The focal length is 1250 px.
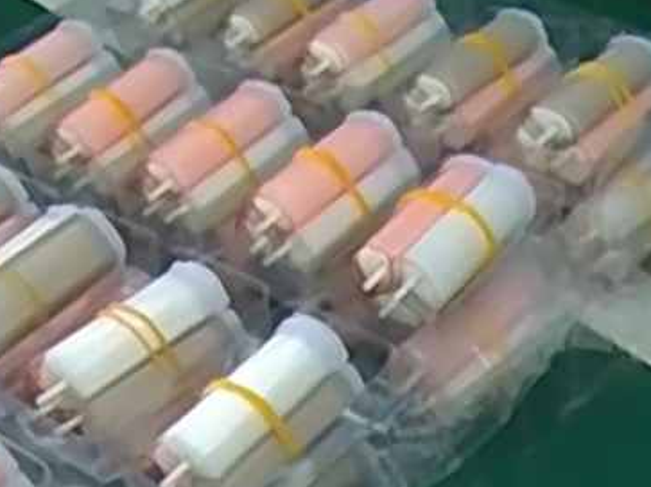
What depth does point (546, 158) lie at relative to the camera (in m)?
0.471

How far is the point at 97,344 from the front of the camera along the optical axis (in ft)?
1.242

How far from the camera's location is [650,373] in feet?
1.443

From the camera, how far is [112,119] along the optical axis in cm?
49.3

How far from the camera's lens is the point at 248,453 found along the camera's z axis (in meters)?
0.356

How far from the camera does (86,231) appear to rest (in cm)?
42.5

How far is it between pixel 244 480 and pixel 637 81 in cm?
23.5

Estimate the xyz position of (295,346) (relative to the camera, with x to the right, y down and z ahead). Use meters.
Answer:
(-0.009, 0.031, 0.375)

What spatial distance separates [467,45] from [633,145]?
0.078 metres

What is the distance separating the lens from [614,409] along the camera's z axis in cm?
43.4

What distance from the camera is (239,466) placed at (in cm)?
35.5

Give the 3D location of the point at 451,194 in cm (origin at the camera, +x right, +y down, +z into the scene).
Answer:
(4.2, -1.6, 42.1)

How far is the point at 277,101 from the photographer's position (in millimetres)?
489

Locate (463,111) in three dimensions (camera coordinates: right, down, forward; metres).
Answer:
(0.053, -0.050, 0.491)

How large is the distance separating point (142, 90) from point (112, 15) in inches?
3.19

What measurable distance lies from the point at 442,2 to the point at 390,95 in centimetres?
5.8
